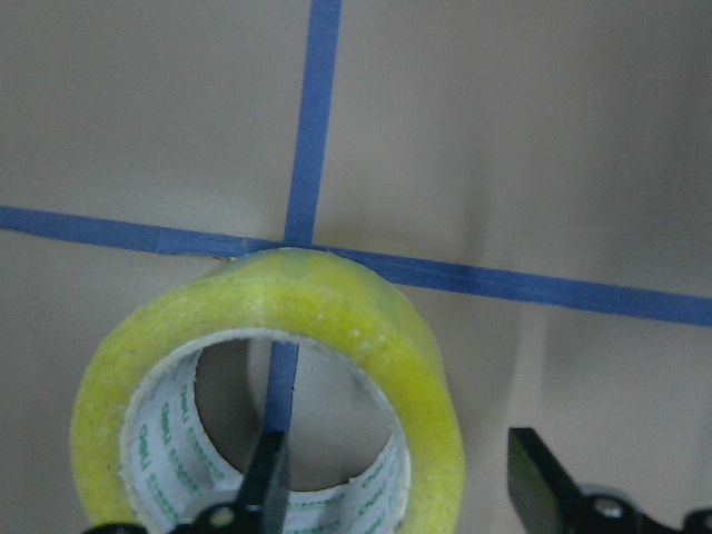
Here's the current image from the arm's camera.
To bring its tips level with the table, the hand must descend 0.029 m.
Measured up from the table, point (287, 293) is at 0.049 m.
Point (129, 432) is 0.049 m above the table.
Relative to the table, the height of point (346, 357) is 0.049 m.
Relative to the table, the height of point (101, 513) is 0.050 m.
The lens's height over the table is 0.178 m.
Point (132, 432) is 0.049 m above the table.
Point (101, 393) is 0.050 m above the table.
